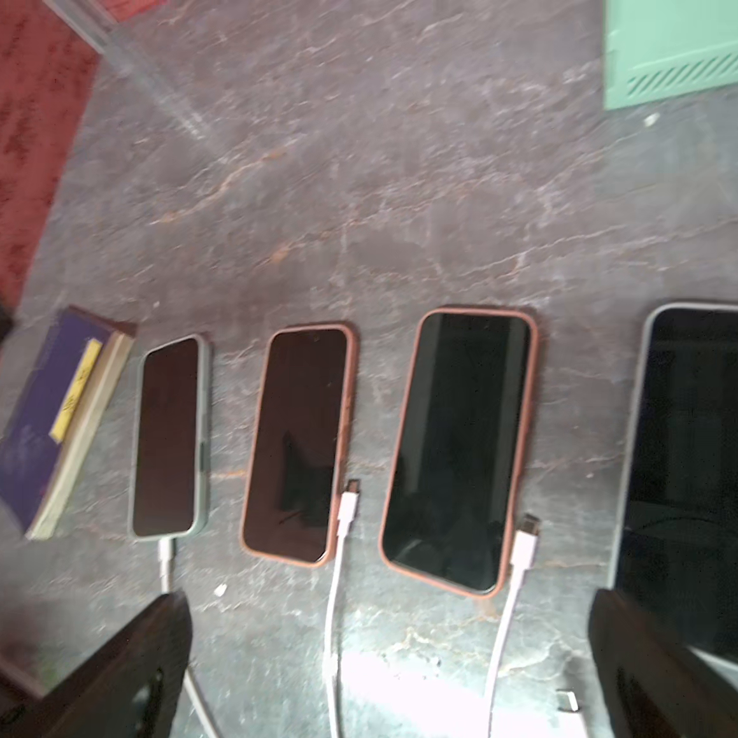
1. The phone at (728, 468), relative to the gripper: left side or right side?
Right
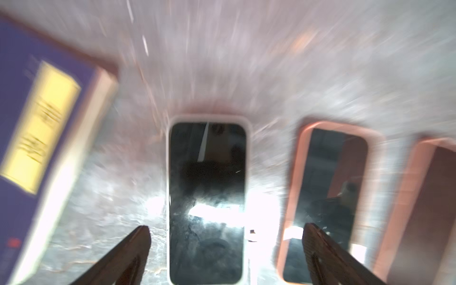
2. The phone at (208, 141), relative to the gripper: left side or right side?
Left
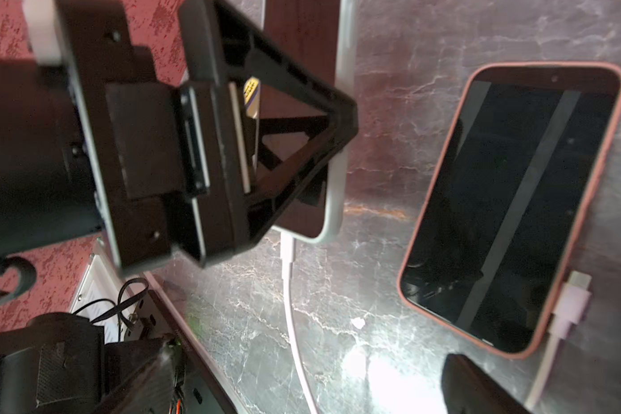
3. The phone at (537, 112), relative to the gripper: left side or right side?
Right
